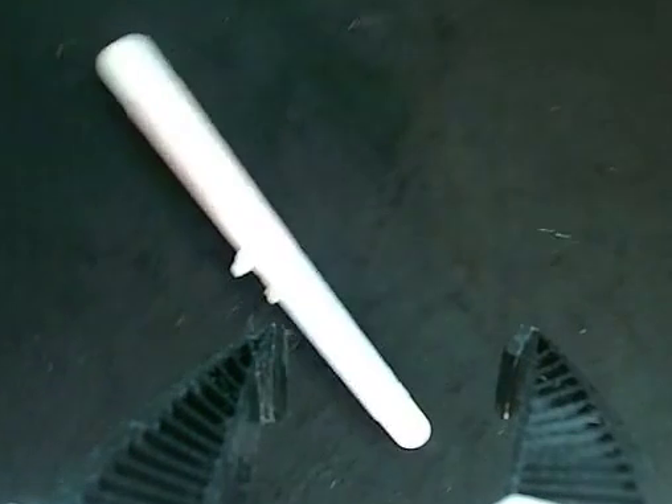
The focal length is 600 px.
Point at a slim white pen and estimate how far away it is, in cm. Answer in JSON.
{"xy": [252, 230], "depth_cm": 17.9}
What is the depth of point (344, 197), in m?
0.195
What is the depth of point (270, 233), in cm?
18.1
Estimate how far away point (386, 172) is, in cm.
19.9
